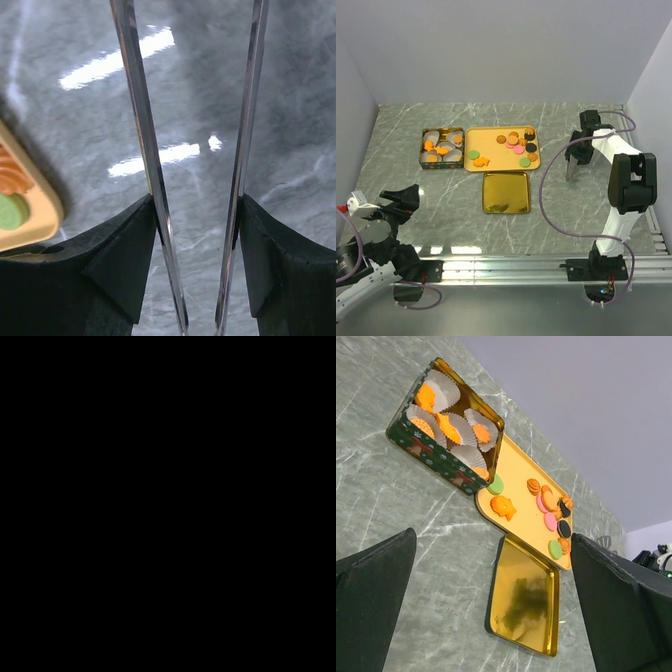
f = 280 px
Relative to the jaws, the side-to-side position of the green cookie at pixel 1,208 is 6 inches left.
